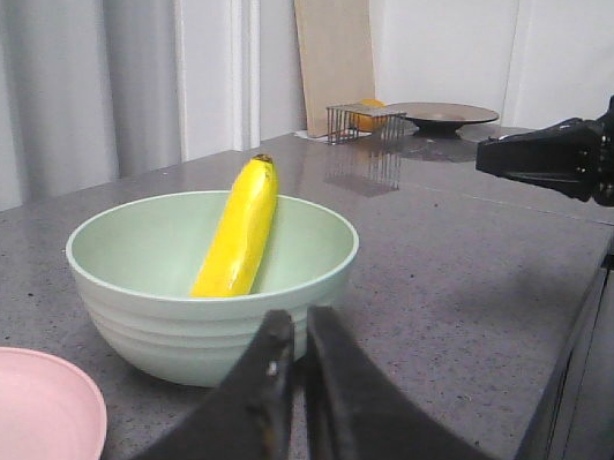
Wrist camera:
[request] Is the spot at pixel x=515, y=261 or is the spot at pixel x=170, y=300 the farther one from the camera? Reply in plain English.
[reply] Of the spot at pixel x=515, y=261 and the spot at pixel x=170, y=300, the one farther from the camera is the spot at pixel x=515, y=261.
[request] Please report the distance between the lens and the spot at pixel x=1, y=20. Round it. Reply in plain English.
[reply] In camera coordinates, the spot at pixel x=1, y=20 has a depth of 66 cm.
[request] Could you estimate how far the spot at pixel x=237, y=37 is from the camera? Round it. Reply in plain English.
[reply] The camera depth at the spot at pixel x=237, y=37 is 93 cm.
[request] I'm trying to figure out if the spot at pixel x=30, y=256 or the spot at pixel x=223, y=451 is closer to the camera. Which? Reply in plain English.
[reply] Between the spot at pixel x=30, y=256 and the spot at pixel x=223, y=451, the one that comes first in depth is the spot at pixel x=223, y=451.
